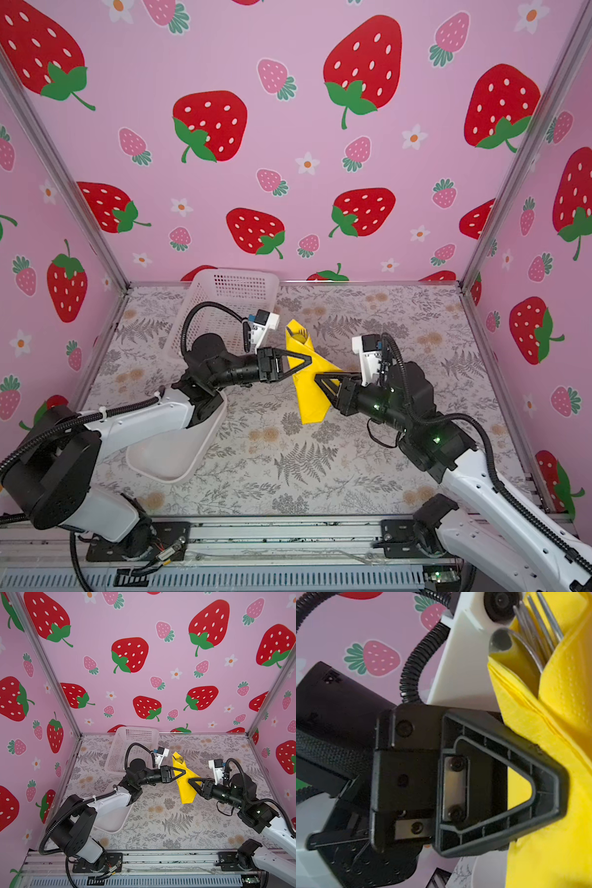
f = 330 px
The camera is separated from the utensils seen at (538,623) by 130 millimeters.
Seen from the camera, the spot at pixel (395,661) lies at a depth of 746 millimeters.
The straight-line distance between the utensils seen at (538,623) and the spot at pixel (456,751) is 64 millimeters.
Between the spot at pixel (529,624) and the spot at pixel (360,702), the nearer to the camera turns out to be the spot at pixel (529,624).
